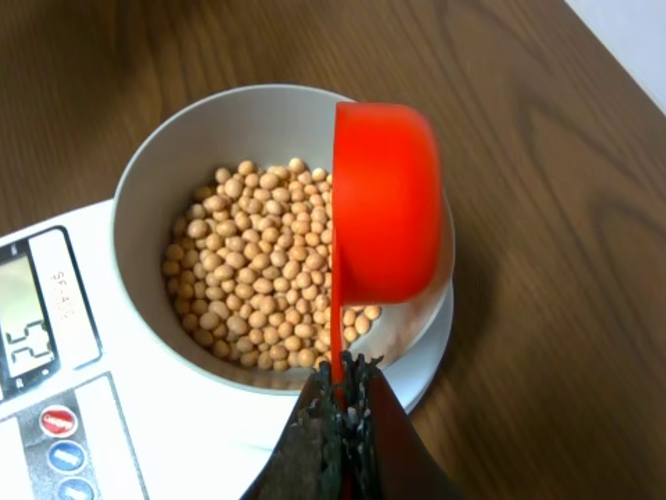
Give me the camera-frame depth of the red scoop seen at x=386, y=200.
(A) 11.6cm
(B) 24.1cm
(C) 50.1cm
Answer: A
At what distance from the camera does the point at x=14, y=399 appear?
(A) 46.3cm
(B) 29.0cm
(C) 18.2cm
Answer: C
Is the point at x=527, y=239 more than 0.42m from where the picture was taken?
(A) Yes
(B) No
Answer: B
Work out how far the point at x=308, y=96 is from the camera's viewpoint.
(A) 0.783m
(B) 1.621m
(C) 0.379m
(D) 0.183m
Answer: D
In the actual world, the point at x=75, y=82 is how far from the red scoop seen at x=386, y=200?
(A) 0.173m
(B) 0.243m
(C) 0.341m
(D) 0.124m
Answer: B
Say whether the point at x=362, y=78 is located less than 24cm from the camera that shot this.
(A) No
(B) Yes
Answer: A
